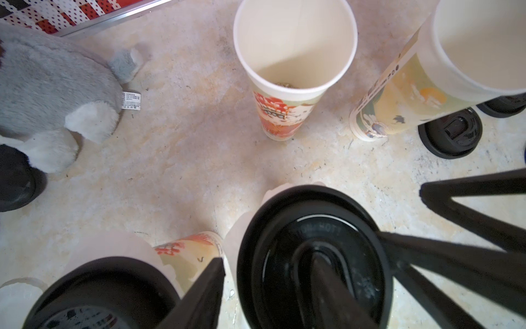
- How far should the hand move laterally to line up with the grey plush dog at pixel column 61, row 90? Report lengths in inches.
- Left by 9.6in
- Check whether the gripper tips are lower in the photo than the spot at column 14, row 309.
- No
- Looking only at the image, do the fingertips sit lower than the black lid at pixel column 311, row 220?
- Yes
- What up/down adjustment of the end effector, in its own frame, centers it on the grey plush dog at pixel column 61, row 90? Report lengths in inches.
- Up by 2.4in
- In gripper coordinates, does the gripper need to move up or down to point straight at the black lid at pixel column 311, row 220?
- Up
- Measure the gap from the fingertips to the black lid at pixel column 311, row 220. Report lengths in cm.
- 3.3cm
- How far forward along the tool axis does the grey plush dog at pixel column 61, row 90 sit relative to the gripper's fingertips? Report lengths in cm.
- 17.1cm
